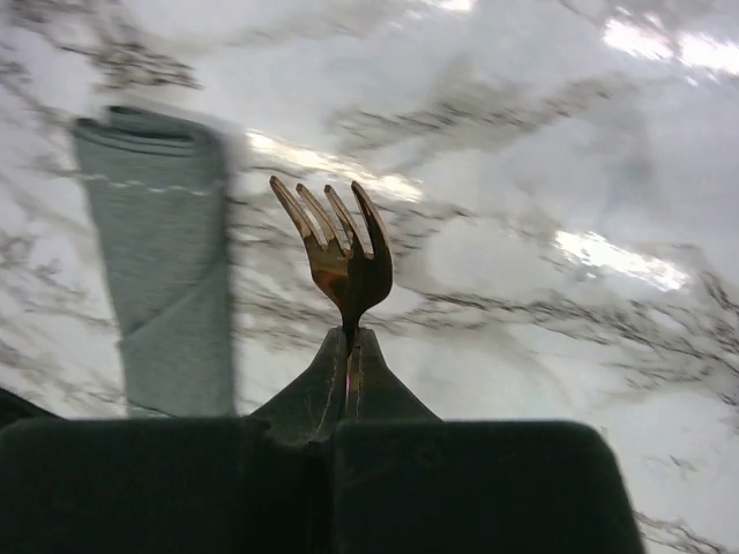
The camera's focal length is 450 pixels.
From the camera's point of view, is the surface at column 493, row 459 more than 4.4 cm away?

No

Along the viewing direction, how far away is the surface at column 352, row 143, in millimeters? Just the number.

220

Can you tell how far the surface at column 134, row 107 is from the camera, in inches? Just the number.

10.0

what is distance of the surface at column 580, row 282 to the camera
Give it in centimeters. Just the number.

21.4

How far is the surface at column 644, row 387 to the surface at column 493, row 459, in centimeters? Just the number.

23.8

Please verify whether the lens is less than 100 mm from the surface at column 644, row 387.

No

